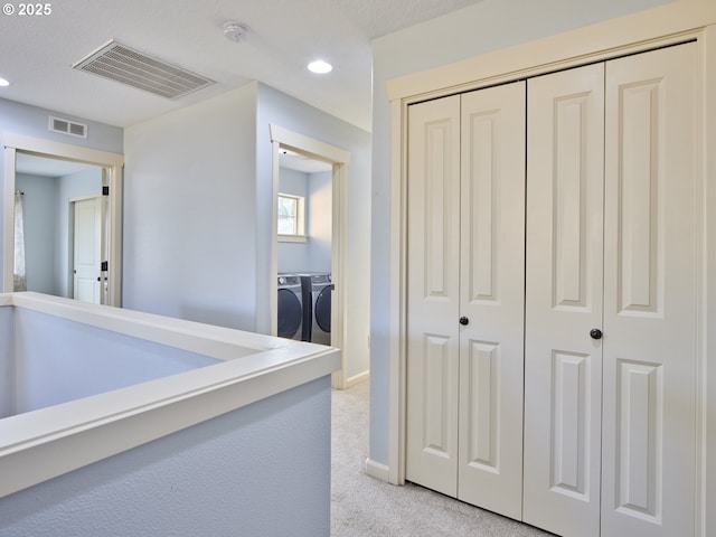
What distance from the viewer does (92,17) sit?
194 cm

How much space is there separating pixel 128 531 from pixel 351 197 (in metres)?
3.02

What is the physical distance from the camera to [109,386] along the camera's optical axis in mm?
1633

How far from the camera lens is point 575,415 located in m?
1.60

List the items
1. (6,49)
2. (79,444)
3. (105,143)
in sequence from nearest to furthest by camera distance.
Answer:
(79,444) → (6,49) → (105,143)

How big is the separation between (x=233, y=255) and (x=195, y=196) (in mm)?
646

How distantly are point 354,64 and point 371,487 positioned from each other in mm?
2334

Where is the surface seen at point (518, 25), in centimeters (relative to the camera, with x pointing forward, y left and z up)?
(170, -68, 103)

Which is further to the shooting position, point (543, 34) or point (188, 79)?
point (188, 79)

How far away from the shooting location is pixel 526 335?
1703 mm

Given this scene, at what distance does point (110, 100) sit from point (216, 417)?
10.1ft

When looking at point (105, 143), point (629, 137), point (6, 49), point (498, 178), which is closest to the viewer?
point (629, 137)

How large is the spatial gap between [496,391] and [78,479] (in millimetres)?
1560

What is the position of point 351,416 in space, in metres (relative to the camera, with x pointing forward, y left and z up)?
(2.87, 0.04, -1.06)

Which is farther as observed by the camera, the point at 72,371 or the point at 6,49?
the point at 6,49

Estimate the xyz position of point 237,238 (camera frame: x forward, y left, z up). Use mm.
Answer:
(2738, 823, 203)

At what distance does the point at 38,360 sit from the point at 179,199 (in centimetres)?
151

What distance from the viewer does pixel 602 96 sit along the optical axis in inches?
60.1

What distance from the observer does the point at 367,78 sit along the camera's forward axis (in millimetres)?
2582

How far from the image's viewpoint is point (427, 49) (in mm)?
1926

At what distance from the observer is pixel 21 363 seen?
7.25ft

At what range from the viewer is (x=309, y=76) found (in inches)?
100

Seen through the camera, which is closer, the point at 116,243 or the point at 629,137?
the point at 629,137
